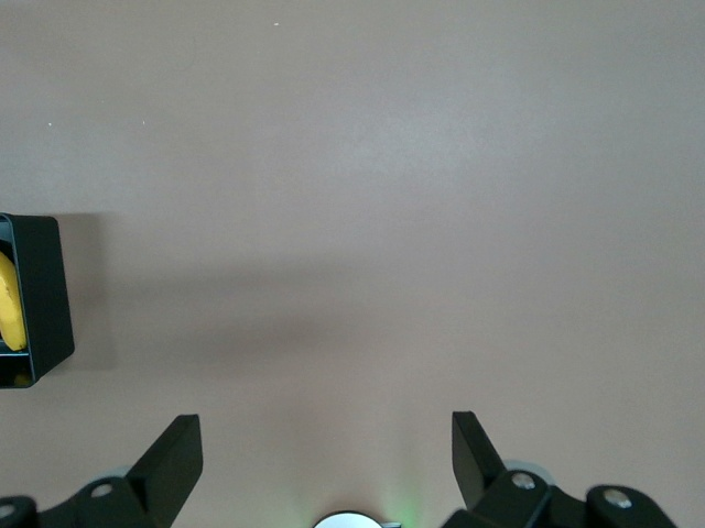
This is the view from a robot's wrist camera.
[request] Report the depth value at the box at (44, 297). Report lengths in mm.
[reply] Around 596 mm
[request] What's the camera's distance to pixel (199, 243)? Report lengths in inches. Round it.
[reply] Around 26 in
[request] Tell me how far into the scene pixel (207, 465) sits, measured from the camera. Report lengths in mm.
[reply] Around 711 mm
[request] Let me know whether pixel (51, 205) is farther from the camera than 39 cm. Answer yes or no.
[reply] Yes
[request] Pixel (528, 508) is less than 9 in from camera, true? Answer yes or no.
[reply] Yes
